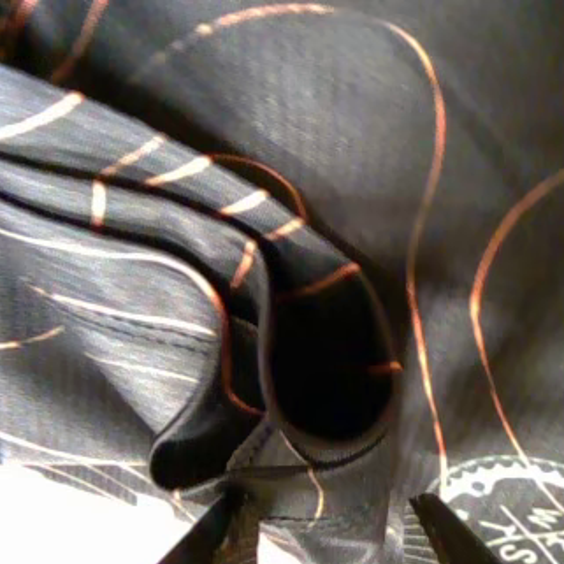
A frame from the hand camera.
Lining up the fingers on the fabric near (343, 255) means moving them 0.002 metres right and 0.041 metres up.
